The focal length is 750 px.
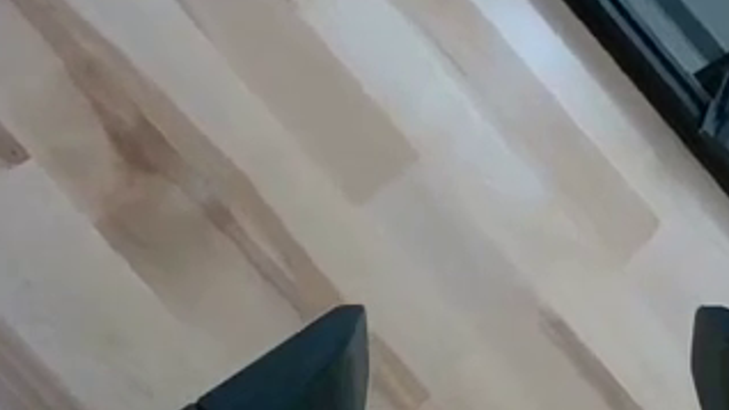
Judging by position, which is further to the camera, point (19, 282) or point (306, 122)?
point (306, 122)

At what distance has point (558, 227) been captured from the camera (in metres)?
0.368

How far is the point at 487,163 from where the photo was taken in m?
0.368

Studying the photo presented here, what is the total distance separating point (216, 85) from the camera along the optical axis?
0.339 m

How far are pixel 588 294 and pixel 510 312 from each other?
46 mm

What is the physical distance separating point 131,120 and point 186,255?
0.061 meters

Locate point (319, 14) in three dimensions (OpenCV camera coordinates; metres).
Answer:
(-0.020, -0.091, 0.366)

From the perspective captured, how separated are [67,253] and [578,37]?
11.05 inches

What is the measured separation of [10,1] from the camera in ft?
1.067

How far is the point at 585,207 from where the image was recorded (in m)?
0.377

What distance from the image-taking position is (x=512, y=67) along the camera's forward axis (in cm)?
39.1

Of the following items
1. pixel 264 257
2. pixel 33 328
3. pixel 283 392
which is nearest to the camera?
pixel 283 392

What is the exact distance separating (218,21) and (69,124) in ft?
0.260

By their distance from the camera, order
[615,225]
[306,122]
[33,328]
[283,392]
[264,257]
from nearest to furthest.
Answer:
1. [283,392]
2. [33,328]
3. [264,257]
4. [306,122]
5. [615,225]

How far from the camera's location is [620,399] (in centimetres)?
34.8

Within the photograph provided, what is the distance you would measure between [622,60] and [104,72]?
26.8cm

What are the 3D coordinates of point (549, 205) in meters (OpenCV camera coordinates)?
(0.094, 0.000, 0.371)

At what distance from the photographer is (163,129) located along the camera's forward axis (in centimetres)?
32.7

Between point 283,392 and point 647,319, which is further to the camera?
point 647,319

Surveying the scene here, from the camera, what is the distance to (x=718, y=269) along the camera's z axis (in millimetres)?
390

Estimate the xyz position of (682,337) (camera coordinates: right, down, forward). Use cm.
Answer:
(16.5, 7.0, 36.9)

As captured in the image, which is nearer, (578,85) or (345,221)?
(345,221)

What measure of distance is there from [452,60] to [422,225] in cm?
9.2
